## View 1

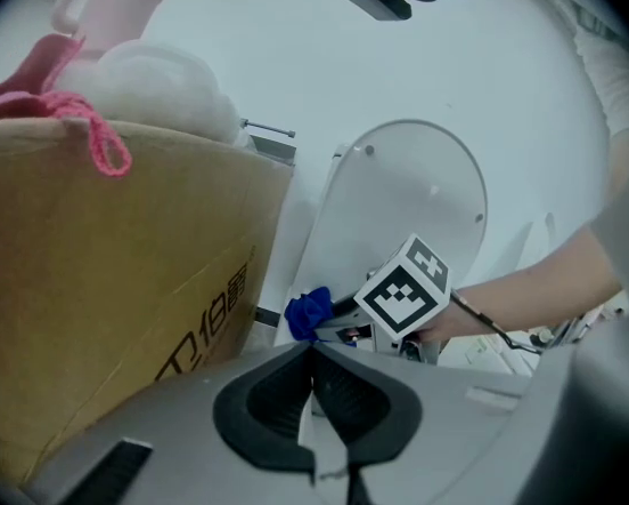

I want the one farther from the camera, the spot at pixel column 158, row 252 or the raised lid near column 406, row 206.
raised lid near column 406, row 206
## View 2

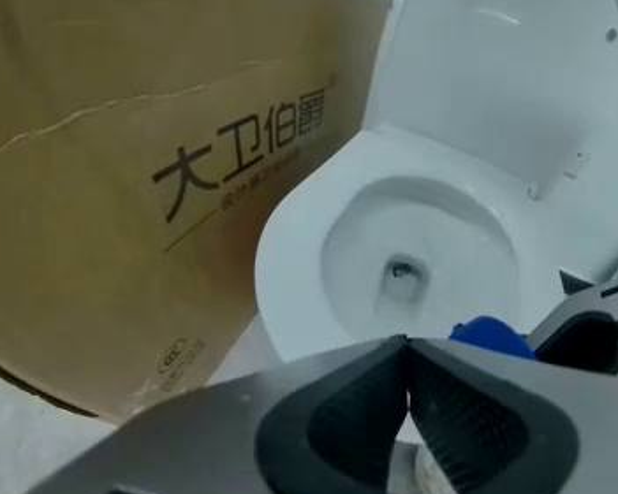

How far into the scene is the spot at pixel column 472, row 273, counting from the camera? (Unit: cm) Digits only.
40.4
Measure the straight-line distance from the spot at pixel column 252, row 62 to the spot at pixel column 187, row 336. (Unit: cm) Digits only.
41.0
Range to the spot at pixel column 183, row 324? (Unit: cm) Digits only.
41.5
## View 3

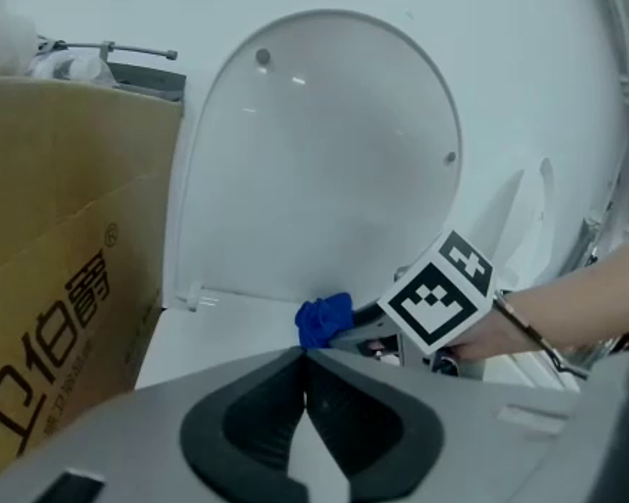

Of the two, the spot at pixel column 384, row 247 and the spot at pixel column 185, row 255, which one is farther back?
spot at pixel column 384, row 247
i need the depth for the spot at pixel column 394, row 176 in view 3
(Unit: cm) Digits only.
27.0
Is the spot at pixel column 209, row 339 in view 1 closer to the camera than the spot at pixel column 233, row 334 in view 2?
Yes
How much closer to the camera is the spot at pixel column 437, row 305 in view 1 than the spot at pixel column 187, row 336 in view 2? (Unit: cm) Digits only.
29.6
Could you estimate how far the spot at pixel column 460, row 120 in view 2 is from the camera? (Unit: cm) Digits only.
35.7
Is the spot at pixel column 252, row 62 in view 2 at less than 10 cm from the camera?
No
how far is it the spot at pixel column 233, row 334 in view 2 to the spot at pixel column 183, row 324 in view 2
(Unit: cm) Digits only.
17.5
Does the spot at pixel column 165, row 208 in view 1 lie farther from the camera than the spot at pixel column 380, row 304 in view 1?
No
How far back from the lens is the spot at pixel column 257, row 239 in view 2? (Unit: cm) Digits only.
50.6
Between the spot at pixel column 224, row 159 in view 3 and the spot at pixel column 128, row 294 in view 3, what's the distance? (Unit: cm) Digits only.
30.6
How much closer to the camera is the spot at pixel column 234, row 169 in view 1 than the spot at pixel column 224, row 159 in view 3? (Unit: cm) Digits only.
4.8
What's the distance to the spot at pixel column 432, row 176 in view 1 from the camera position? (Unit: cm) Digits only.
27.0
